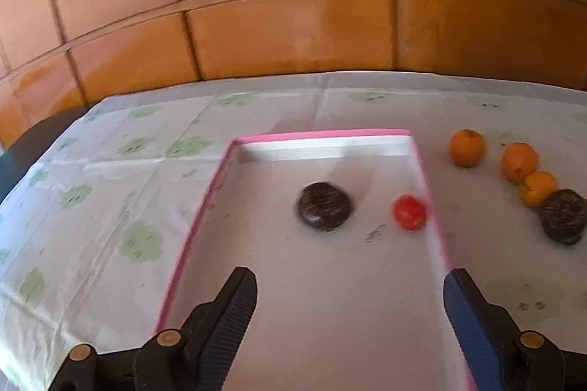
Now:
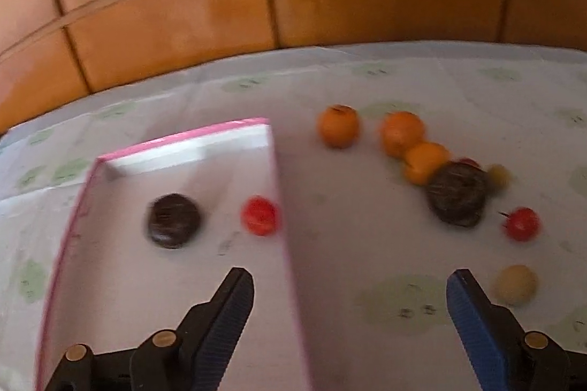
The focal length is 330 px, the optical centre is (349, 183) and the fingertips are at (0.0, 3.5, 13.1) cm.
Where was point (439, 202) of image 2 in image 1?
[550, 221]
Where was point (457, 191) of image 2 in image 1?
[568, 214]
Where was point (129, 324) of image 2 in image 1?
[270, 295]
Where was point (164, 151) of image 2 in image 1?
[305, 144]
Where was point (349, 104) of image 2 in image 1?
[476, 130]
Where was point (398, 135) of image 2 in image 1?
[518, 162]
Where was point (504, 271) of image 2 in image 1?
out of view
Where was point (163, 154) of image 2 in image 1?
[303, 147]
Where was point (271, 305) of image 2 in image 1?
[420, 287]
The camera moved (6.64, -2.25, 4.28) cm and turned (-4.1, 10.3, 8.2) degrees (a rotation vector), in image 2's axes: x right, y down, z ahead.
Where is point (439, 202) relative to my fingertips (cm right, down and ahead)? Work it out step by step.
In image 1: (550, 221)
Lens distortion: too large to triangulate
Depth ≈ 23.6 cm
Right of the camera ≈ 6.6 cm
Down from the camera ≈ 1.5 cm
Offset = (right, down, depth) − fingertips = (6.6, 1.5, 23.6) − (0.0, 3.5, 13.1) = (6.6, -2.0, 10.5) cm
Between the fingers? no
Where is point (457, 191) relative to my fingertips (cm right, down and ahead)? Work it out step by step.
In image 1: (568, 214)
Lens distortion: too large to triangulate
Depth ≈ 23.0 cm
Right of the camera ≈ 7.8 cm
Down from the camera ≈ 0.6 cm
Offset = (right, down, depth) − fingertips = (7.8, 0.6, 23.0) − (0.0, 3.5, 13.1) = (7.8, -2.9, 9.9) cm
Between the fingers? no
